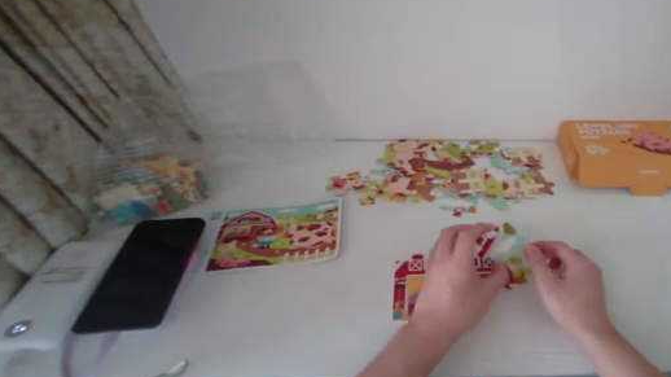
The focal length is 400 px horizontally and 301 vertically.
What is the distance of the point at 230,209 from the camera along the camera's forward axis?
653 mm

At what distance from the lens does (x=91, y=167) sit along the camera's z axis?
0.647 meters

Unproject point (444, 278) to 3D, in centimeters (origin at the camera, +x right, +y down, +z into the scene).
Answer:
(10.8, 11.7, 39.3)

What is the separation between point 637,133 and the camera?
52.5 centimetres

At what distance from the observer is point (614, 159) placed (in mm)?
506

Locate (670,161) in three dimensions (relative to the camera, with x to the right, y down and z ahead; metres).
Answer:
(0.494, -0.048, 0.488)

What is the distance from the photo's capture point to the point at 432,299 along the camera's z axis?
392 mm

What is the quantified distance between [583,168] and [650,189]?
115mm

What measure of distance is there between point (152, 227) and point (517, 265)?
454mm

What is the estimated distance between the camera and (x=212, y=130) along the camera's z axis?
670mm

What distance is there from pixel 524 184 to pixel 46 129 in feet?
1.935

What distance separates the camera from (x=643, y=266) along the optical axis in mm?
432

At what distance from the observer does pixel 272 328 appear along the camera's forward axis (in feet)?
1.635

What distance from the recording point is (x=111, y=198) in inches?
25.79

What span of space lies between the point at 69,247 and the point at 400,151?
0.451 meters

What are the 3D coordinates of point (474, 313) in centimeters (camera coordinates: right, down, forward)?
(13.4, 16.0, 38.5)
